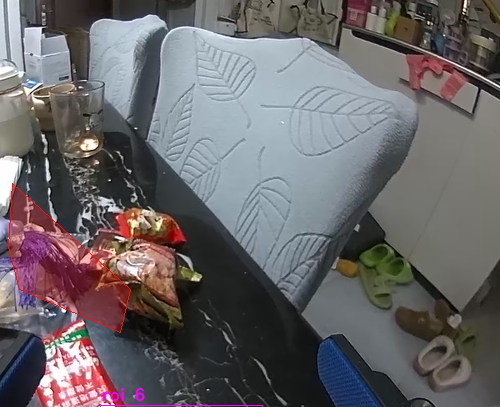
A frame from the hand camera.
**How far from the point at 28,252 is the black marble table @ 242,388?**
8.0 inches

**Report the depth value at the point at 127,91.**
25.7 inches

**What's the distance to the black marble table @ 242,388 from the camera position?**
8.4 inches

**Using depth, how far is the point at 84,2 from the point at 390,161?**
157.1 inches

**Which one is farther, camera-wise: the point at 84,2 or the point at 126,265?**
The point at 84,2

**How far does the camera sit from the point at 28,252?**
8.8 inches

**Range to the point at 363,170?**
11.2 inches

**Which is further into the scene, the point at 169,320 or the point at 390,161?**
The point at 390,161

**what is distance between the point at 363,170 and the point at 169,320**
8.1 inches

